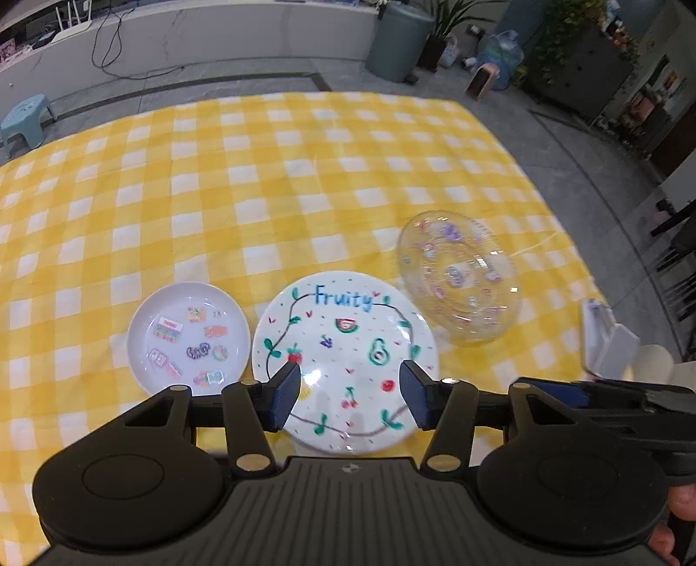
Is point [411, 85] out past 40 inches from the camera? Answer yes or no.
yes
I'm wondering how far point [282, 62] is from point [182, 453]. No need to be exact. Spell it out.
sixty-six inches
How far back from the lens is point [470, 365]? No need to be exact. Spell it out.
eleven inches
